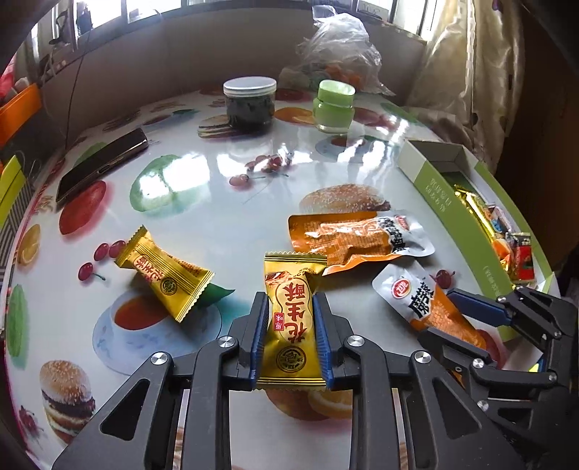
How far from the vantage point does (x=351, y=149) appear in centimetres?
24.8

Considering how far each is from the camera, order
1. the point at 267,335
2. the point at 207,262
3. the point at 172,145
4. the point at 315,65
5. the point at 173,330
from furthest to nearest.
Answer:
1. the point at 315,65
2. the point at 172,145
3. the point at 207,262
4. the point at 173,330
5. the point at 267,335

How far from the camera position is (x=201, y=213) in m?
0.18

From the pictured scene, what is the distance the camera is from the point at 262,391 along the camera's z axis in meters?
0.11

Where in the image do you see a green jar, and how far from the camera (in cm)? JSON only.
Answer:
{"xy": [334, 105], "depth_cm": 23.5}

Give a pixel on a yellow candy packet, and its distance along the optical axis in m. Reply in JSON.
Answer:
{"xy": [291, 325], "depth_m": 0.104}

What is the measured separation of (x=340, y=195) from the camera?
0.20m

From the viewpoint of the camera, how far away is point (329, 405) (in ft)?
0.35

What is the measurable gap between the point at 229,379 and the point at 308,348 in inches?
1.82

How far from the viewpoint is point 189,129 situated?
26.1cm

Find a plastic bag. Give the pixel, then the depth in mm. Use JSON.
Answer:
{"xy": [337, 54], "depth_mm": 309}

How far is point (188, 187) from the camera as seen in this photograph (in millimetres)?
194

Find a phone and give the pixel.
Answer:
(103, 162)

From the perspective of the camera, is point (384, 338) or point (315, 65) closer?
point (384, 338)

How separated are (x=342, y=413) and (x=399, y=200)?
0.638 ft

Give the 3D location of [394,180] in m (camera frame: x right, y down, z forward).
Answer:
(0.120, -0.070, 0.222)

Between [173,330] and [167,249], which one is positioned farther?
[167,249]

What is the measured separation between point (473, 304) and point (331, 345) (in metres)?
0.13

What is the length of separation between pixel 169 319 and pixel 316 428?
11.6cm

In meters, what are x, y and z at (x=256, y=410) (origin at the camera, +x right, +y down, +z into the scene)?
(-0.018, 0.098, 0.102)

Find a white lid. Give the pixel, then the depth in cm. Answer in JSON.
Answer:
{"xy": [249, 84], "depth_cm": 22.4}

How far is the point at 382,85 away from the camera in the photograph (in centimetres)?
34.1
